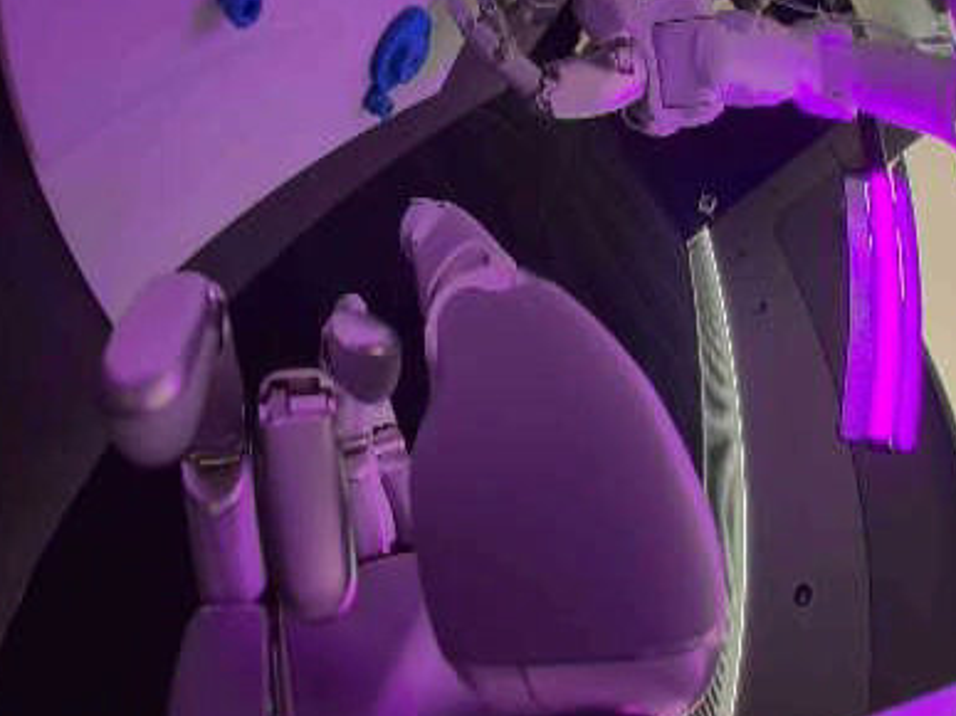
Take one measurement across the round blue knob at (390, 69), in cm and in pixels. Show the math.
Real size: about 7.9 cm
Endpoints: (366, 110), (426, 11)
Apparent size = sqrt((426 - 366)^2 + (110 - 11)^2) = 116 px
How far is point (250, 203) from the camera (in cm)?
19.8
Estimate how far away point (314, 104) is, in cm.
18.8
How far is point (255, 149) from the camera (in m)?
0.17
